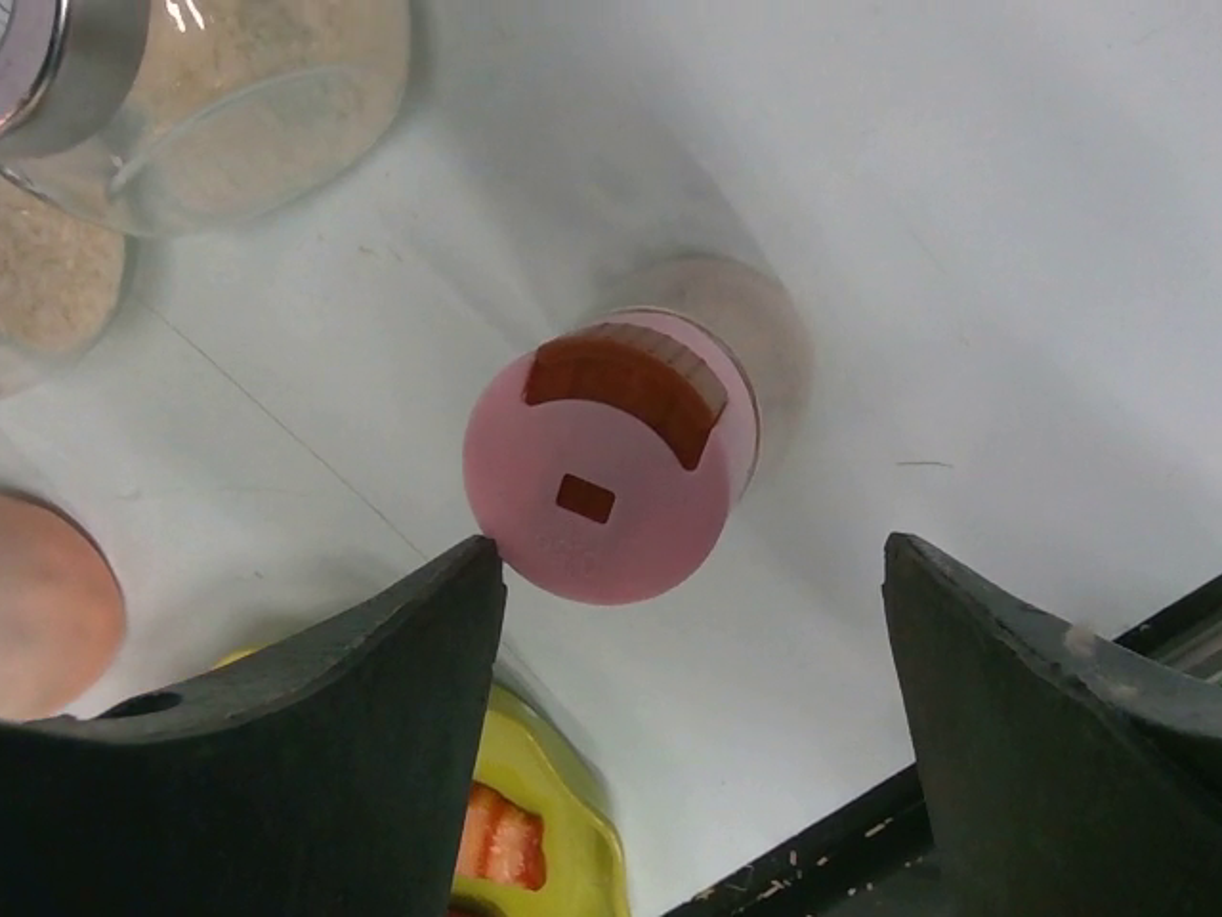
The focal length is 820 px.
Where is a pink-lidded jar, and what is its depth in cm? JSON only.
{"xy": [627, 428], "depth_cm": 13.2}
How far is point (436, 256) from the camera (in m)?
0.240
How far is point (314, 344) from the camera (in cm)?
25.5
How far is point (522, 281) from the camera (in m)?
0.238
